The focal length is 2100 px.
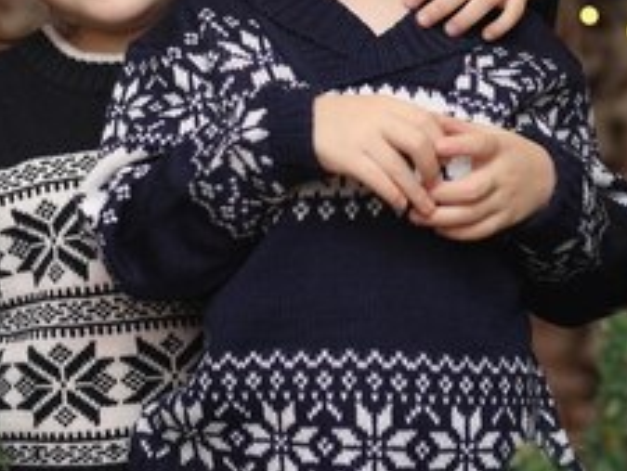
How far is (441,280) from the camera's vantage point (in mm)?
2081

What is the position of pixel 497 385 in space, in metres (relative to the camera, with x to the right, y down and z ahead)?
(0.18, 0.15, 2.07)

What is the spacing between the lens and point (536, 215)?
81.0 inches

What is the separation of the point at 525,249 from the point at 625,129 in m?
2.20

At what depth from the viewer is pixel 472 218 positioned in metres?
2.01

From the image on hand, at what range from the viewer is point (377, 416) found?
2.03 meters

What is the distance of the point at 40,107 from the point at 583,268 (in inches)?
26.0

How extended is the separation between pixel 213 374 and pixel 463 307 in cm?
26

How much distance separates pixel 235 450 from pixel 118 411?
25cm

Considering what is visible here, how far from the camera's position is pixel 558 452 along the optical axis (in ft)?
6.88

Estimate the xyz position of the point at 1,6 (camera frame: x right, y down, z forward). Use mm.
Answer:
(-396, -290, 2658)

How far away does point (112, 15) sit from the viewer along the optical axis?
237 centimetres

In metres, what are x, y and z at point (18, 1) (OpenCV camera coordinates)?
(-0.56, -0.44, 3.95)

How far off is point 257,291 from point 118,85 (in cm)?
31

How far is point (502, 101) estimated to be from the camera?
2.13 metres

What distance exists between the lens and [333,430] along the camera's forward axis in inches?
79.8

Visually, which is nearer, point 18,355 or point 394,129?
point 394,129

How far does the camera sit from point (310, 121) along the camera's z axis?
1986 millimetres

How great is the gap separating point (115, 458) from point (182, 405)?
0.69 ft
